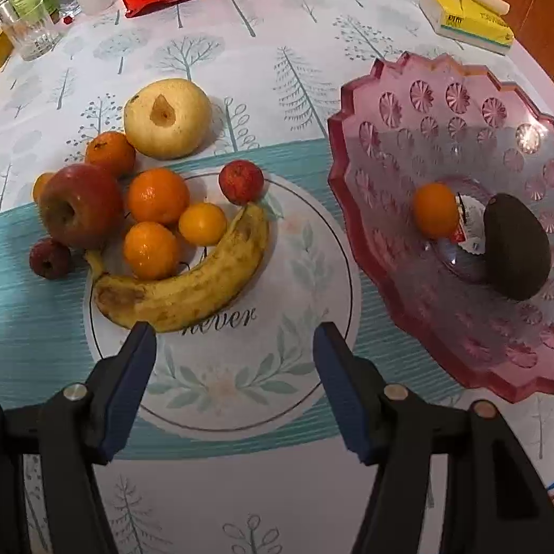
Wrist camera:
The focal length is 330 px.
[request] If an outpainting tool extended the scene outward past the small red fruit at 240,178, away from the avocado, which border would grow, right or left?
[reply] left
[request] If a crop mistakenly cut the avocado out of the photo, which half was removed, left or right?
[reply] right
